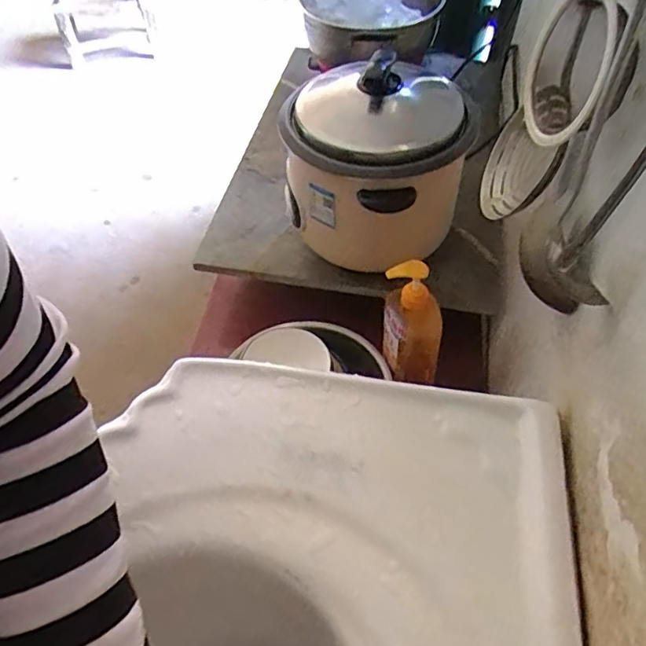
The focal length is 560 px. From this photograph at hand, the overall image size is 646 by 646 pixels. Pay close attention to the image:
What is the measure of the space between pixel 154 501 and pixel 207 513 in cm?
4.9

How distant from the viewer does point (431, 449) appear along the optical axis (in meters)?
0.500

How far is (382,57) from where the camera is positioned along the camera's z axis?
31.93 inches

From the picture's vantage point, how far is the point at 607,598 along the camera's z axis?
38.0 cm

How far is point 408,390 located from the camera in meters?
0.531

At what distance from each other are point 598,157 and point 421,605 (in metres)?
0.409

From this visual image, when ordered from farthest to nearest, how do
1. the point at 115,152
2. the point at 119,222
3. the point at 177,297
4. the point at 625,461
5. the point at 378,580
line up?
the point at 115,152
the point at 119,222
the point at 177,297
the point at 378,580
the point at 625,461

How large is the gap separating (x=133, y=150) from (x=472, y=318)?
7.001ft

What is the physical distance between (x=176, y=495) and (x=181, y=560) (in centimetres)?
5.3

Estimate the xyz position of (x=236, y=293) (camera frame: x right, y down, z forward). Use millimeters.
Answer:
(-164, -56, 1074)

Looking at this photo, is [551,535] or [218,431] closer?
[551,535]

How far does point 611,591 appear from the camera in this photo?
0.377 meters

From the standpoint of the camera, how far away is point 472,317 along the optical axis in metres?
0.899

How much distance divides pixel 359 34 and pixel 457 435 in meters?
0.677

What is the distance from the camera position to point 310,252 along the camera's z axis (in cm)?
95.0

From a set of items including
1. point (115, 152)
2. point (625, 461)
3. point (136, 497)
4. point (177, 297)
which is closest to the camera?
point (625, 461)

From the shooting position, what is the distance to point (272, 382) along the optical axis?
54.2 centimetres

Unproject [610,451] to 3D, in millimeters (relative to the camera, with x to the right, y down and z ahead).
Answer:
(208, 93, 407)

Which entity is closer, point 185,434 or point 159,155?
point 185,434

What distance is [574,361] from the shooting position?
53.3 cm

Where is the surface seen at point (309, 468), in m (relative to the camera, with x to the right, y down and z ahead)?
(-0.012, 0.129, 0.496)

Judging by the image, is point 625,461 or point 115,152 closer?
point 625,461

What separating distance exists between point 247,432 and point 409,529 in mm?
166
